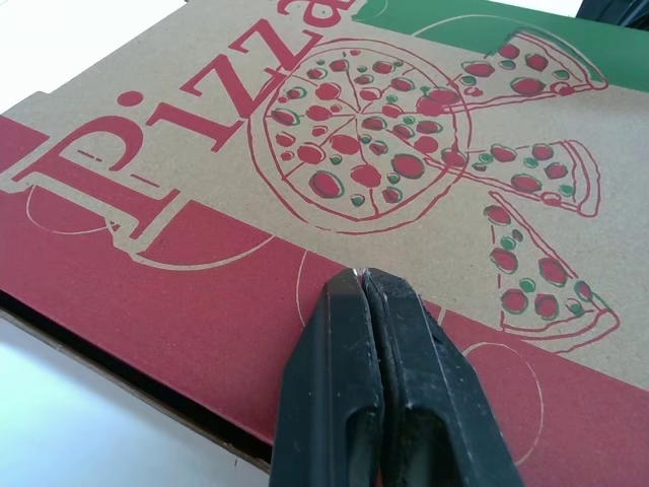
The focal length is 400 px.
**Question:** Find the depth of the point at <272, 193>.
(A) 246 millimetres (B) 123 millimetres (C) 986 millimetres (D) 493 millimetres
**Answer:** B

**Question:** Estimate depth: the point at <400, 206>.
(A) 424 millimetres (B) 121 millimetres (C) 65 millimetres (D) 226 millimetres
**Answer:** B

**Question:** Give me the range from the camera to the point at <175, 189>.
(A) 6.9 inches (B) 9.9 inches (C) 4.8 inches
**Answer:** C

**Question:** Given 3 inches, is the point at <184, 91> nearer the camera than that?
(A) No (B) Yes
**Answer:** A

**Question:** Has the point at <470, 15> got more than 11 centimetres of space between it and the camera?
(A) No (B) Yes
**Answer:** B

